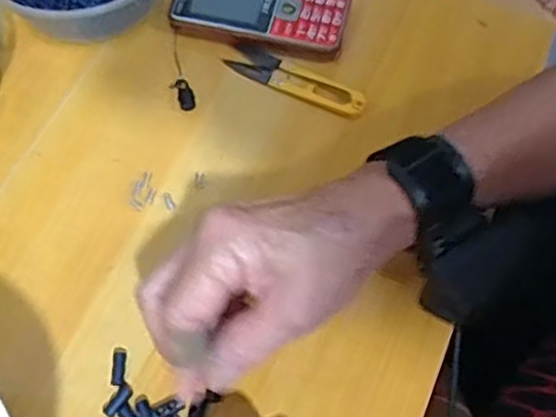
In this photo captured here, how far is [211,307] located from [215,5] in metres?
0.258

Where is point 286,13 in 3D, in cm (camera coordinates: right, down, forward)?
(0.6, -14.1, 47.8)

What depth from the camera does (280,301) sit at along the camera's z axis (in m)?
0.311

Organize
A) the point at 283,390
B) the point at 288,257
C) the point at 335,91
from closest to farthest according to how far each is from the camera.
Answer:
the point at 288,257, the point at 283,390, the point at 335,91

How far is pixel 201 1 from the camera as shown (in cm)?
48.0

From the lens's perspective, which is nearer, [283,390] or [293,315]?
[293,315]

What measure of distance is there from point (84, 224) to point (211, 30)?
0.540ft

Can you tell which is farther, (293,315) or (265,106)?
(265,106)

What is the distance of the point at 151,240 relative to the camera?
42.1cm

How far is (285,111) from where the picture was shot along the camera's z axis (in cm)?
46.4

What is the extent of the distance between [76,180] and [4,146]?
2.33 inches

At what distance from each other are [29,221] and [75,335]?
0.276 feet

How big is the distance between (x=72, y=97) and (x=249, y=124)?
0.127m

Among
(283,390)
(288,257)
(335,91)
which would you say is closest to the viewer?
(288,257)

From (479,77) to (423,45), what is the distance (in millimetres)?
47

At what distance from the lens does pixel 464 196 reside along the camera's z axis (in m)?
0.335

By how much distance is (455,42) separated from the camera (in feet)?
1.622

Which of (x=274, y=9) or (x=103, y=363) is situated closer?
(x=103, y=363)

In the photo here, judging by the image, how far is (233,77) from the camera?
0.476 m

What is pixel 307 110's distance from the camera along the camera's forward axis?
463 millimetres

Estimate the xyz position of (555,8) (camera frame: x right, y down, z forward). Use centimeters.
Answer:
(48.4, -34.9, 114.8)

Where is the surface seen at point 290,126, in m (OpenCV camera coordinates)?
(0.009, -0.057, 0.459)

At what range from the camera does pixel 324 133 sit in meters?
0.455
